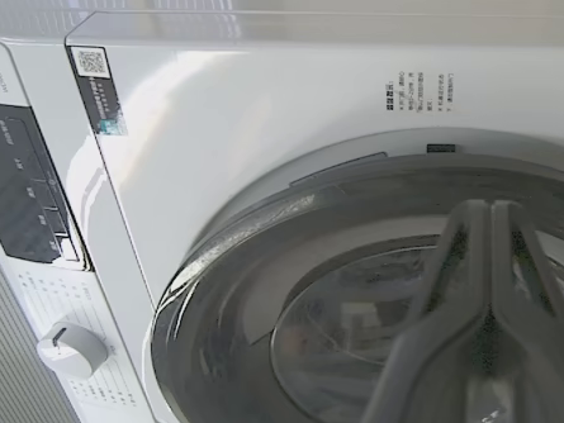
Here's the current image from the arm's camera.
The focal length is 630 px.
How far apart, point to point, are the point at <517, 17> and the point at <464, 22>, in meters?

distance from the point at <517, 17> to the point at <464, 22> is roughly 0.037 m

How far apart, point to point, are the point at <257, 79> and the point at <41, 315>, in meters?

distance from the point at <257, 79> to the point at <41, 315> is roughly 0.328 m

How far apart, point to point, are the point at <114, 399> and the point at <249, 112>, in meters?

distance from the point at <114, 399> to the point at <249, 112> is roughly 0.328 m

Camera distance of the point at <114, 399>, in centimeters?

The point at <114, 399> lies at roughly 62.9 cm from the camera.

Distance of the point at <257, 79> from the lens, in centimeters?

The point at <257, 79> has a depth from the camera of 40.2 cm.

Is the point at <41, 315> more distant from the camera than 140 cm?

Nope.

